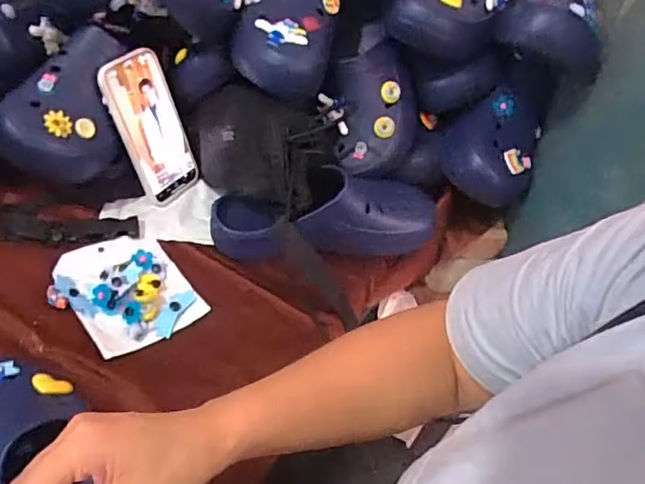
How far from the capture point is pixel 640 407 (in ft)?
0.704

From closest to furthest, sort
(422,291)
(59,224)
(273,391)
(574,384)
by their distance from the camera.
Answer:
(574,384), (273,391), (59,224), (422,291)

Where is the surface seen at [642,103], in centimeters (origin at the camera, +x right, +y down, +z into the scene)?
(31.0, -13.2, 60.3)

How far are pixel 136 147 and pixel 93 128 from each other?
0.057 metres

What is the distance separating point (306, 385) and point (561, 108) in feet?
1.773

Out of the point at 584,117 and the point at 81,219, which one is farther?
the point at 584,117

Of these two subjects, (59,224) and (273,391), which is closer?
(273,391)

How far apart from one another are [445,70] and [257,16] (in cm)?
23.3

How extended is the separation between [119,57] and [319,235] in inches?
11.62

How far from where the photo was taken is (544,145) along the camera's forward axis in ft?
2.516

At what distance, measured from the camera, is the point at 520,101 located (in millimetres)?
750

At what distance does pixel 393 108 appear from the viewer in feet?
2.342

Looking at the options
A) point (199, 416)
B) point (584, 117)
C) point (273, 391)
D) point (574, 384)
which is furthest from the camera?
point (584, 117)

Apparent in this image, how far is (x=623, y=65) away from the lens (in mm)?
645

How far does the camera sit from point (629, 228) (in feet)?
0.953

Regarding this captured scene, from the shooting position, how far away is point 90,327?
20.38 inches

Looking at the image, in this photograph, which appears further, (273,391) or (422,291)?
(422,291)

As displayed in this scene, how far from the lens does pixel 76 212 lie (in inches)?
24.71

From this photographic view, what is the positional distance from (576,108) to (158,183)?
0.504 meters

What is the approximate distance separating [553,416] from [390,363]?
17.2 centimetres

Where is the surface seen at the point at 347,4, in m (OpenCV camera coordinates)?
(0.027, -0.292, 0.725)

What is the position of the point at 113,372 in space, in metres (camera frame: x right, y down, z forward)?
(-0.195, 0.122, 0.487)

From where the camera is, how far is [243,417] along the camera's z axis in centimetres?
33.9
